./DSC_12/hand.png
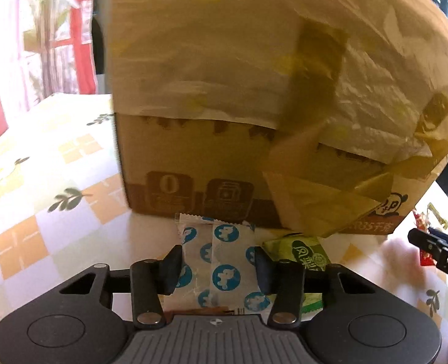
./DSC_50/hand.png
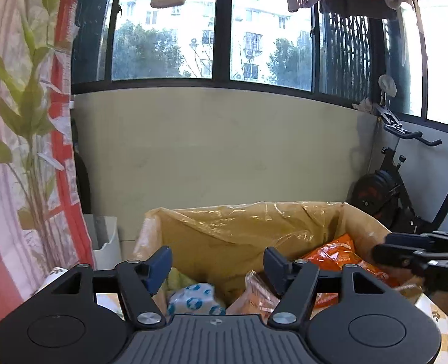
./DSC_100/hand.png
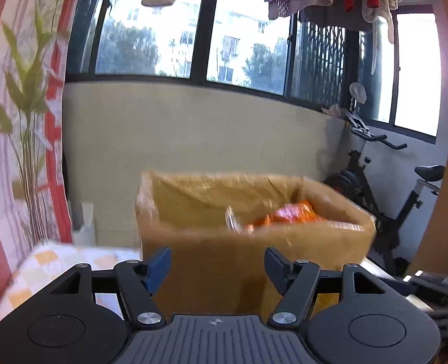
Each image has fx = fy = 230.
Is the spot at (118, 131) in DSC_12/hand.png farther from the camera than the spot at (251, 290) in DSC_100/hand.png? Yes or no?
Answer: no
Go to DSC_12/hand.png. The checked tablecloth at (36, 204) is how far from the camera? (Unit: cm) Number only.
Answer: 17.3
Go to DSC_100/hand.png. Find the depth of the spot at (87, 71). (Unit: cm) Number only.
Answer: 118.4
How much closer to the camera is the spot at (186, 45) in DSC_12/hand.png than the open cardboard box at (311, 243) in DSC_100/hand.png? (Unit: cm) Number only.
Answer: 12.6
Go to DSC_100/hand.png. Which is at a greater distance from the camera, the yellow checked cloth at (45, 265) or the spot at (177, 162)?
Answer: spot at (177, 162)
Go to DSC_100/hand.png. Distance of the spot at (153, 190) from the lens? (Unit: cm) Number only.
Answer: 34.5
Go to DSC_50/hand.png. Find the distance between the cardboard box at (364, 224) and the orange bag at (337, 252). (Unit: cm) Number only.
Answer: 6.2
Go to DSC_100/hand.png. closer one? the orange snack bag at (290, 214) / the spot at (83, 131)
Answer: orange snack bag at (290, 214)
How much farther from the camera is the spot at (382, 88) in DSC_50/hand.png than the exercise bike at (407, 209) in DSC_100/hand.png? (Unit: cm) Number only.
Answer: 42.4
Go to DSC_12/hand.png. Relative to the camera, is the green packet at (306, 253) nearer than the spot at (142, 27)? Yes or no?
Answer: no
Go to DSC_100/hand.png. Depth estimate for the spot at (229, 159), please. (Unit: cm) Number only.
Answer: 158.2
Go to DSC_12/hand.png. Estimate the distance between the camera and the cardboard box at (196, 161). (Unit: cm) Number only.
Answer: 15.1
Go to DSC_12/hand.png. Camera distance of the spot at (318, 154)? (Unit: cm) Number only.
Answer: 14.2
